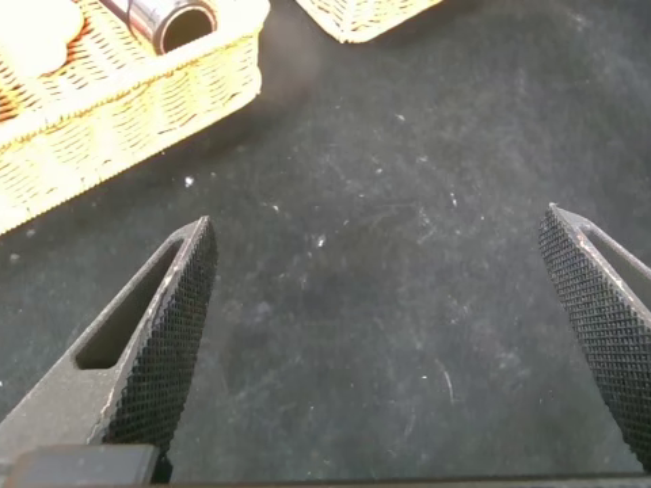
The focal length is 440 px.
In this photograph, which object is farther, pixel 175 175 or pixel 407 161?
pixel 407 161

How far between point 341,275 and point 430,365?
7.5cm

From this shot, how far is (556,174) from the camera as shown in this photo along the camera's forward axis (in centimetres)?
32.9

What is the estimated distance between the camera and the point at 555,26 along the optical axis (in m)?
0.394

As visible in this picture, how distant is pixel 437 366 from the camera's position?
256mm

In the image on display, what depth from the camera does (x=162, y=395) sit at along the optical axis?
0.290ft

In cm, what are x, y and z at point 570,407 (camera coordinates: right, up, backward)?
(14.9, -9.9, -25.8)

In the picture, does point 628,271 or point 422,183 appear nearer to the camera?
point 628,271

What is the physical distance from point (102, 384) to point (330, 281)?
19.7cm

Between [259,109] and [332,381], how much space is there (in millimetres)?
189

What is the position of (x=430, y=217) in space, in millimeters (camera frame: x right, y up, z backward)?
(72, 18, -296)

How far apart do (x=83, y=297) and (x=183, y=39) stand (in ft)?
0.546

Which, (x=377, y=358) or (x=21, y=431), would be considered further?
(x=377, y=358)

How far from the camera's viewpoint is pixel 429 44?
360 millimetres

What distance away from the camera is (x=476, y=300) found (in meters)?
0.277

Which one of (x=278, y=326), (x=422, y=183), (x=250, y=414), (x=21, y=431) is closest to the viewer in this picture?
(x=21, y=431)

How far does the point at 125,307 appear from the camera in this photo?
0.298ft

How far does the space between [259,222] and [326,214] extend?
43mm

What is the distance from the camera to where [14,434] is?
68 millimetres

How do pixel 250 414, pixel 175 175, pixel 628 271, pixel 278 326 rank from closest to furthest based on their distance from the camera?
pixel 628 271 < pixel 250 414 < pixel 278 326 < pixel 175 175

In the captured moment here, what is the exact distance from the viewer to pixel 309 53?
0.335 metres

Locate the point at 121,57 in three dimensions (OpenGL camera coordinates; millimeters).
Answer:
(-138, 126, -300)

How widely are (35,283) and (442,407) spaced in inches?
9.24
